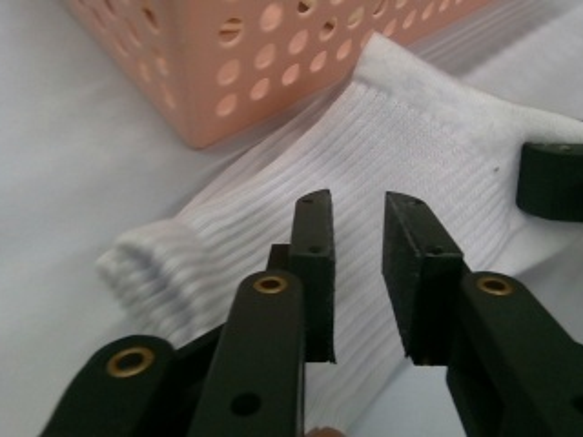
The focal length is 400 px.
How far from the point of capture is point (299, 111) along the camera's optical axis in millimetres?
174

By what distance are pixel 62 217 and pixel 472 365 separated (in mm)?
131

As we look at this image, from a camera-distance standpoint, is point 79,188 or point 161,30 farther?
point 79,188

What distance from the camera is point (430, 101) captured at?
0.11 m

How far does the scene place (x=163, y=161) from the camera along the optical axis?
0.501 ft

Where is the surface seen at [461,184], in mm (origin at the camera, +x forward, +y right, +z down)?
(114, 51, -10)

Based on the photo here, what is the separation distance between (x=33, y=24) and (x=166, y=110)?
8.2cm

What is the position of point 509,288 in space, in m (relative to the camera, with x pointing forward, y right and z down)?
(0.067, 0.038, 0.012)

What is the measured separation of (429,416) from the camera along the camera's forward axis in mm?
122

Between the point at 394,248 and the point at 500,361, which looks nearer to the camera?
the point at 500,361

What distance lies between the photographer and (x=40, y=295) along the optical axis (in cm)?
12.3

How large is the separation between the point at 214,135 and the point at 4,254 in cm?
7.7

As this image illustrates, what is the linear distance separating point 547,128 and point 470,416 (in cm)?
9.3

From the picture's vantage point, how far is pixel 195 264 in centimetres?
10.3

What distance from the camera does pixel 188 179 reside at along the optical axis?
0.15 meters

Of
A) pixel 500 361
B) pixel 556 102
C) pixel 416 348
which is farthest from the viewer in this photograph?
pixel 556 102

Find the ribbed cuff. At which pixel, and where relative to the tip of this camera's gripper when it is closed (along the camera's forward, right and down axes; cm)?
(159, 264), offset (-1.0, -5.1, 0.5)

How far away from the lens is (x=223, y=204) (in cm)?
11.8
